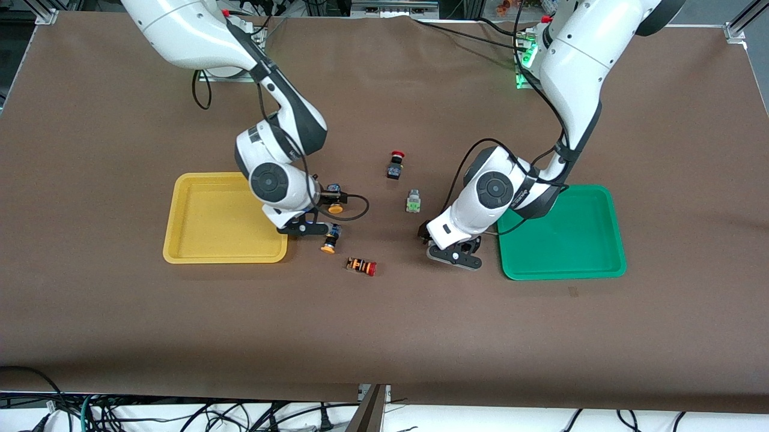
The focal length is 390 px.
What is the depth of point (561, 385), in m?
0.97
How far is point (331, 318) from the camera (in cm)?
101.7
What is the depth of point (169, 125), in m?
1.21
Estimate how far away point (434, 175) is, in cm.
114.9
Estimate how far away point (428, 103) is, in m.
1.22
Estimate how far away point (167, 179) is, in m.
1.14
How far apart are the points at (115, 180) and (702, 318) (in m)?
1.66
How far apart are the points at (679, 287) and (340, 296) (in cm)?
89.9
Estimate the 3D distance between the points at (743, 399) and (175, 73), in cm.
183.0
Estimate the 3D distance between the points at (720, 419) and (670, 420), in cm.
12.8
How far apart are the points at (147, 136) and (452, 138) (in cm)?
92.8
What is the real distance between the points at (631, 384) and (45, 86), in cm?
190.7
